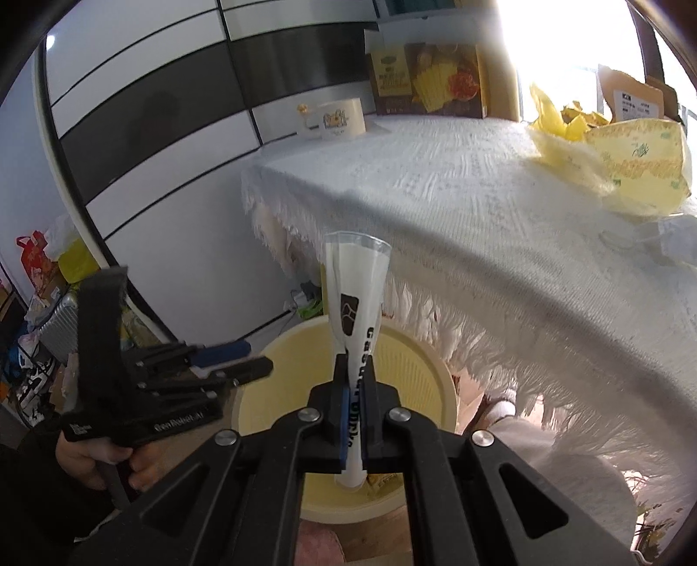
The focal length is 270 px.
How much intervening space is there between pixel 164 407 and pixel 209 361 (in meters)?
0.092

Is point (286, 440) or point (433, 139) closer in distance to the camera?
point (286, 440)

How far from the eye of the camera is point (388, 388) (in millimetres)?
97

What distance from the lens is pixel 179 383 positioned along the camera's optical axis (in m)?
0.147

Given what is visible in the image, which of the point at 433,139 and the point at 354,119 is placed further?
the point at 354,119

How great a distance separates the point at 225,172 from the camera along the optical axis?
639 mm

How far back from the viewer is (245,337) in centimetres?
96.9

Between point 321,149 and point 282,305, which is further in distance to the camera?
point 282,305

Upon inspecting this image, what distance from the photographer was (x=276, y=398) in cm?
29.6

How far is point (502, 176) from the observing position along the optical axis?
0.743ft

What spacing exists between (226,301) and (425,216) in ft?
2.735

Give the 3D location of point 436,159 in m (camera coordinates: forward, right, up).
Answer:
(0.289, 0.104, 0.163)

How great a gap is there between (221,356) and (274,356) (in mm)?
87

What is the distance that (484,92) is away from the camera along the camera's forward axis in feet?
1.574

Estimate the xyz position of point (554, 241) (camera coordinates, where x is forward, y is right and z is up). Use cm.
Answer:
(13.8, 13.4, 3.3)

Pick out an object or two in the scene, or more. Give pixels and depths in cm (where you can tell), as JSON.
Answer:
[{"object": "wrapper", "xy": [355, 300], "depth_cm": 10.8}, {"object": "bin", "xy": [279, 370]}]

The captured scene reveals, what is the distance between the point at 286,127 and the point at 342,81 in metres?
0.254

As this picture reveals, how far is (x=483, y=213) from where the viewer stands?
0.582 feet
